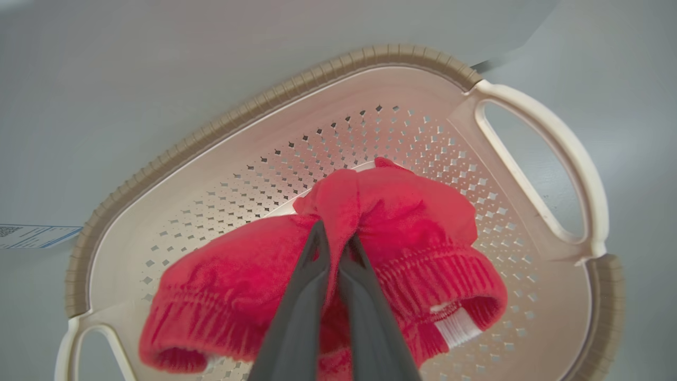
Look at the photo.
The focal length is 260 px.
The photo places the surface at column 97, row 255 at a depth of 15 cm.
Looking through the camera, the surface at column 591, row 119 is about 36 cm away.
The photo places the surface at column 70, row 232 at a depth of 18 cm.
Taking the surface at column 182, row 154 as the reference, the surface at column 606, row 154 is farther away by 19 cm.
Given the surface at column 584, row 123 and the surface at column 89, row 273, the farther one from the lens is the surface at column 584, row 123.
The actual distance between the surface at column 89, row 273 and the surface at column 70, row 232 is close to 7 cm.
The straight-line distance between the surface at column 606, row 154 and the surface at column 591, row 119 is 5 cm.
